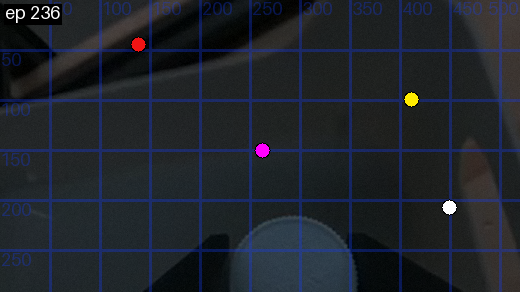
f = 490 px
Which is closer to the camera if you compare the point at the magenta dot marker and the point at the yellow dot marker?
point at the yellow dot marker
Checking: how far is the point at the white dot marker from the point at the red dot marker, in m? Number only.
0.134
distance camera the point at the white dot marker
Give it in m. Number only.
0.152
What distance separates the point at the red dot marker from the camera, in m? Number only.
0.201
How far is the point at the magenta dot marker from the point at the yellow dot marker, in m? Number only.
0.056
